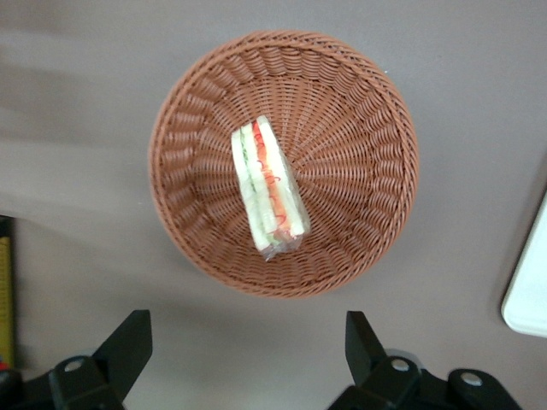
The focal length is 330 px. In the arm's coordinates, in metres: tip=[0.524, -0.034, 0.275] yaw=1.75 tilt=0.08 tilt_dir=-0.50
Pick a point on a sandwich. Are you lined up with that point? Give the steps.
Sandwich: at (268, 192)
Going straight down, the gripper lands at: (269, 229)
Error right in the image ~ -0.002 m
Error up in the image ~ 0.031 m
Image right, in the arm's axes = (cos(yaw), sin(yaw)) = (cos(1.75), sin(1.75)) = (-0.178, 0.984)
Image up, in the arm's axes = (-sin(yaw), cos(yaw)) = (-0.984, -0.178)
Move = error right * image right + error up * image up = -0.002 * (-0.178, 0.984) + 0.031 * (-0.984, -0.178) = (-0.030, -0.007) m
Goal = tip + move = (0.524, -0.034) + (-0.030, -0.007) = (0.494, -0.041) m
Distance to move = sqrt((-0.030)**2 + (-0.007)**2) = 0.031 m
Lined up (within 0.02 m)? 0.031 >= 0.02, so no
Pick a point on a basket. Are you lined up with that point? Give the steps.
Basket: at (367, 214)
Going straight down, the gripper lands at: (269, 229)
Error right in the image ~ 0.113 m
Error up in the image ~ -0.011 m (measured in the arm's xy plane; from this camera angle, the point appears above the landing spot)
Image right, in the arm's axes = (cos(yaw), sin(yaw)) = (cos(1.75), sin(1.75)) = (-0.178, 0.984)
Image up, in the arm's axes = (-sin(yaw), cos(yaw)) = (-0.984, -0.178)
Move = error right * image right + error up * image up = 0.113 * (-0.178, 0.984) + (-0.011) * (-0.984, -0.178) = (-0.009, 0.113) m
Goal = tip + move = (0.524, -0.034) + (-0.009, 0.113) = (0.515, 0.079) m
Distance to move = sqrt((-0.009)**2 + 0.113**2) = 0.113 m
Lined up (within 0.02 m)? 0.113 >= 0.02, so no
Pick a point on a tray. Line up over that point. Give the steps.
Tray: at (529, 291)
Going straight down, the gripper lands at: (269, 229)
Error right in the image ~ 0.337 m
Error up in the image ~ -0.124 m
Image right, in the arm's axes = (cos(yaw), sin(yaw)) = (cos(1.75), sin(1.75)) = (-0.178, 0.984)
Image up, in the arm's axes = (-sin(yaw), cos(yaw)) = (-0.984, -0.178)
Move = error right * image right + error up * image up = 0.337 * (-0.178, 0.984) + (-0.124) * (-0.984, -0.178) = (0.062, 0.354) m
Goal = tip + move = (0.524, -0.034) + (0.062, 0.354) = (0.586, 0.320) m
Distance to move = sqrt(0.062**2 + 0.354**2) = 0.359 m
Lined up already (within 0.02 m)? 0.359 >= 0.02, so no
